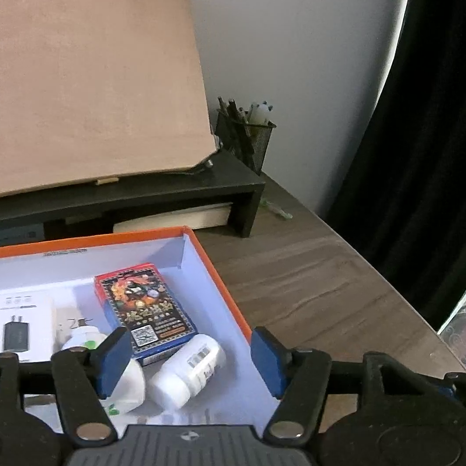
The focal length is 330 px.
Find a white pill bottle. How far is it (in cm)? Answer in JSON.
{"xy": [188, 370], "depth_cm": 21.1}
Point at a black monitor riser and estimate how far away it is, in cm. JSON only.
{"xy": [105, 203], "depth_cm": 27.5}
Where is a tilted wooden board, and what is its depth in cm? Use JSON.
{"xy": [35, 96], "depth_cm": 25.7}
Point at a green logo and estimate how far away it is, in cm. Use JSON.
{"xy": [129, 385], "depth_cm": 18.6}
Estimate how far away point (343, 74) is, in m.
0.563
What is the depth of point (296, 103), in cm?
56.9
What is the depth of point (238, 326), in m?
0.233
